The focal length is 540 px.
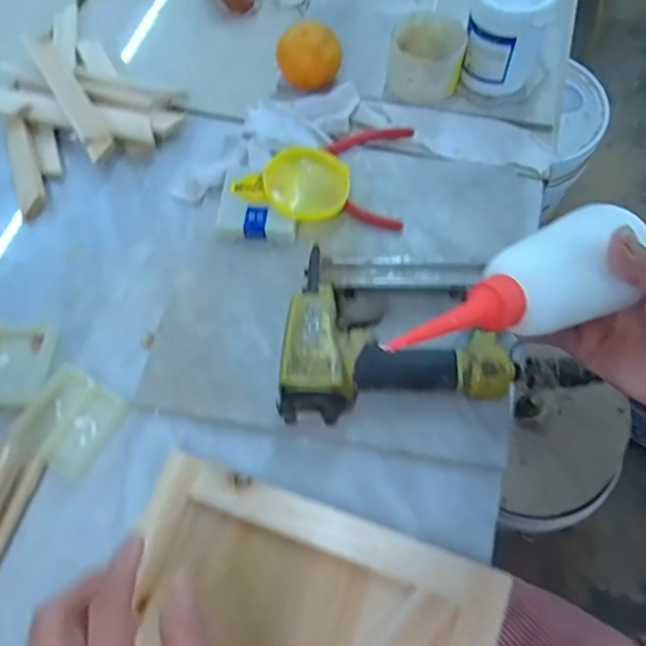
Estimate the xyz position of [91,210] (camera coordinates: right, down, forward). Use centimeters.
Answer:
(-23.2, -11.3, 54.0)

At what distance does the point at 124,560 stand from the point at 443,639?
213 millimetres

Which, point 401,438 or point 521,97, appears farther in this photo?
point 521,97

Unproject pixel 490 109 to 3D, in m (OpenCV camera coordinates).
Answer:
(0.177, -0.225, 0.570)

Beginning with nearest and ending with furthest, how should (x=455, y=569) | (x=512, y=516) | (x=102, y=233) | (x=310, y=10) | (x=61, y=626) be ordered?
(x=61, y=626) < (x=455, y=569) < (x=102, y=233) < (x=310, y=10) < (x=512, y=516)

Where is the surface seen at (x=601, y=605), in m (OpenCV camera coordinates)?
(0.487, 0.495, 0.947)

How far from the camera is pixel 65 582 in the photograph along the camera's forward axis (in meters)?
0.386

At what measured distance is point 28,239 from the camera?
0.525 m

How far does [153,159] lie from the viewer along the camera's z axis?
1.848ft

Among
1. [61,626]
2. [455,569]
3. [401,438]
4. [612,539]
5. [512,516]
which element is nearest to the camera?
[61,626]

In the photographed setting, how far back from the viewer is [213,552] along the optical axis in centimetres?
38.5

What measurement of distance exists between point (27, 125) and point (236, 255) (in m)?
0.287

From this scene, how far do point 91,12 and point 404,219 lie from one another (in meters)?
0.494

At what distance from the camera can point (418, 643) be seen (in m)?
0.353

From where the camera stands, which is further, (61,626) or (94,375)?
(94,375)

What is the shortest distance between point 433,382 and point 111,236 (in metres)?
0.339

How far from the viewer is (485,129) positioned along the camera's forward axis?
562 mm

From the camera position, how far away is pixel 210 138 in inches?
22.29

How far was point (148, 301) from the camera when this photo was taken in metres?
0.489

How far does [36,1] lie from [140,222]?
20.43 inches

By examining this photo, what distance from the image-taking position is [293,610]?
0.368 meters

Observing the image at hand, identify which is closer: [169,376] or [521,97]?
[169,376]

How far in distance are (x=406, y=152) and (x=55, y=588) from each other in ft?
1.610
